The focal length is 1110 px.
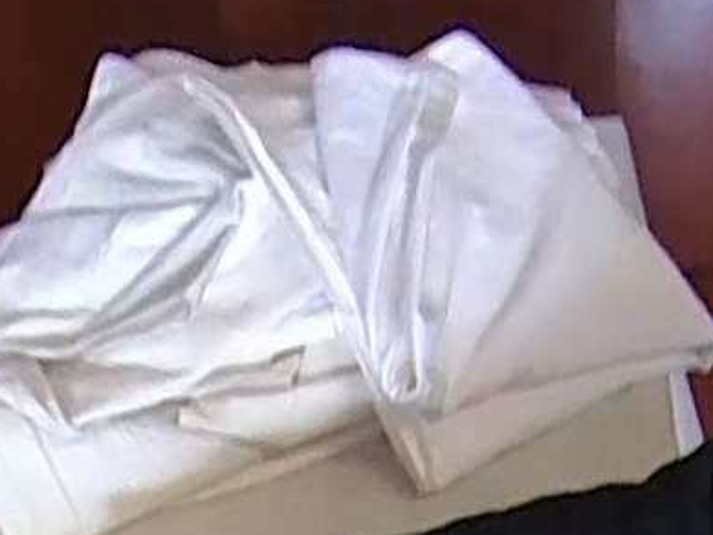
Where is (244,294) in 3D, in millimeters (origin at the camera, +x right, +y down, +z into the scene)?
(-54, 13, 556)

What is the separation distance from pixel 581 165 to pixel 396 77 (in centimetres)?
11.8

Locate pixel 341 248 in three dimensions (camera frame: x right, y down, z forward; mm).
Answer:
(-6, -9, 542)

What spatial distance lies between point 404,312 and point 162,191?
0.532 feet

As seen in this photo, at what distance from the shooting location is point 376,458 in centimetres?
51.3

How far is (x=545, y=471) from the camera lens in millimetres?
519

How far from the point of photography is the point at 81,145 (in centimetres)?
62.0

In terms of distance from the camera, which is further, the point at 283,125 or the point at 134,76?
the point at 134,76

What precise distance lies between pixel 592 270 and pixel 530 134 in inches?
4.20

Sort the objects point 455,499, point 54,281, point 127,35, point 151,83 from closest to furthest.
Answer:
1. point 455,499
2. point 54,281
3. point 151,83
4. point 127,35

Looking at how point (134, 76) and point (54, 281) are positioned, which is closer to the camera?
point (54, 281)

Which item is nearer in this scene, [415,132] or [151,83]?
[415,132]

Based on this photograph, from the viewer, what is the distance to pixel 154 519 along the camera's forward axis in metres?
0.512

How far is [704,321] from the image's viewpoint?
0.562 meters

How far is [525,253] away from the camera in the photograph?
57.2cm

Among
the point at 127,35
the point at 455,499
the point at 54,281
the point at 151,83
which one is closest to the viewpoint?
the point at 455,499

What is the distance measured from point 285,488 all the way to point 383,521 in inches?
1.98

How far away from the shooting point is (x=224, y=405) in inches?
20.34

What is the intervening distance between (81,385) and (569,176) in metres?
0.284

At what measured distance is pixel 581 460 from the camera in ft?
1.720

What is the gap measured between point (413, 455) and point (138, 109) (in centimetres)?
26.7

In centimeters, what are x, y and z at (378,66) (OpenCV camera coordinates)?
(1.3, -11.2, 63.1)

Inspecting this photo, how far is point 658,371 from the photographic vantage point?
0.549 meters
